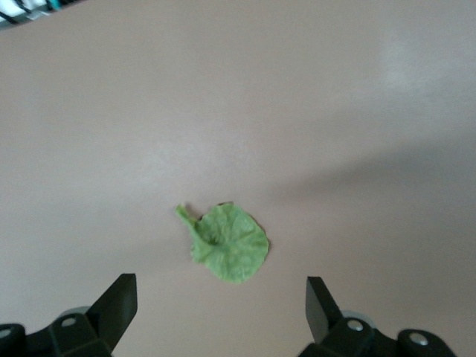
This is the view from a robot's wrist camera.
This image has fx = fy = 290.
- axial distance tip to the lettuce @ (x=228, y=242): 243mm
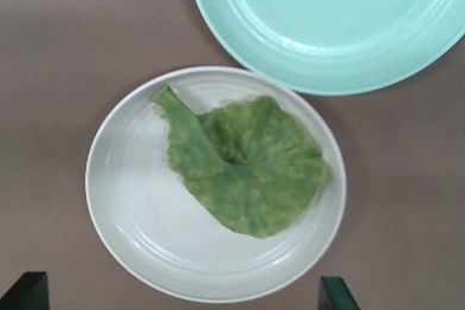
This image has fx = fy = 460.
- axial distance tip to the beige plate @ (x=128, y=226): 210mm
